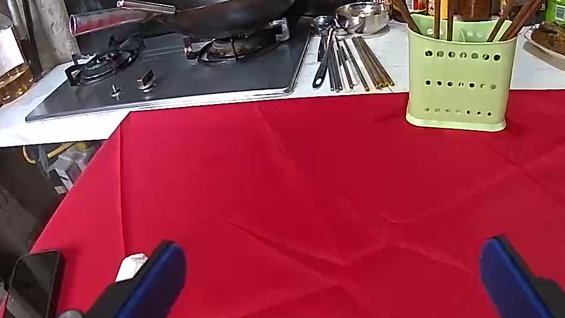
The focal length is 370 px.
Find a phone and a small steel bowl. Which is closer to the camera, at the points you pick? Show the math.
Phone: pixel (34, 283), depth ≈ 29.4 cm
Small steel bowl: pixel (357, 17), depth ≈ 77.8 cm
Depths: 29.4 < 77.8
Closer to the camera: phone
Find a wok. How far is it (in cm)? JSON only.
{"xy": [242, 1], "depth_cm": 59.8}
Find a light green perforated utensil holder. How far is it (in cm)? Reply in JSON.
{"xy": [459, 82], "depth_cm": 44.3}
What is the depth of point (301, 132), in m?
0.509
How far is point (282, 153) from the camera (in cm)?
47.3
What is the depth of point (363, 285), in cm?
30.7
